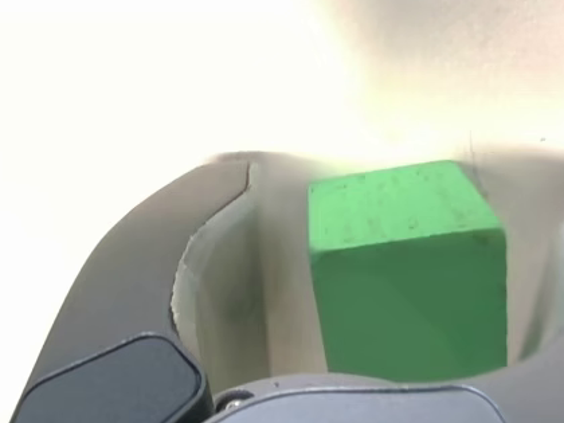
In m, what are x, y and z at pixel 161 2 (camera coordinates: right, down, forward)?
(-0.030, -0.052, 0.128)

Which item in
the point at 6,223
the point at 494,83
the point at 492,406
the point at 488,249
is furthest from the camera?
the point at 6,223

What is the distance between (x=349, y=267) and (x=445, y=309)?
0.078 ft

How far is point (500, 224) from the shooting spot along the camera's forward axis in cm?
11.1

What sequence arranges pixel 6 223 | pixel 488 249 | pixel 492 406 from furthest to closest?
pixel 6 223 > pixel 488 249 > pixel 492 406

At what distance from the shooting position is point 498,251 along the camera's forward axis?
0.11m

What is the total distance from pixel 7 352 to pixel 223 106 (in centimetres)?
11.7

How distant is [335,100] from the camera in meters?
0.14

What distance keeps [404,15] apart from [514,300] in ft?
0.29

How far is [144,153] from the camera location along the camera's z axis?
0.14 m

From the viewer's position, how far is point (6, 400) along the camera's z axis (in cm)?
18.5

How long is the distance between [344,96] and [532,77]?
0.05 meters

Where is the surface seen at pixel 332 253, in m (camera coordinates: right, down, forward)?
(0.011, 0.009, 0.112)

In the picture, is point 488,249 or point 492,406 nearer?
point 492,406

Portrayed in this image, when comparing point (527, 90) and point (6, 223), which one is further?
point (6, 223)

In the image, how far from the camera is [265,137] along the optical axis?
142 mm

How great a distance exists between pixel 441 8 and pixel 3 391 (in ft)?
0.62

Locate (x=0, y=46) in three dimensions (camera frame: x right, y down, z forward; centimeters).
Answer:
(-7.4, -4.4, 13.4)

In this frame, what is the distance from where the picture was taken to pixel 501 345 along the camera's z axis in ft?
0.40

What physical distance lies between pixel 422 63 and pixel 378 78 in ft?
0.04

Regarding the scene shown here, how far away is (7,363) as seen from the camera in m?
0.18

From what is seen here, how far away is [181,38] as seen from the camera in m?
0.13
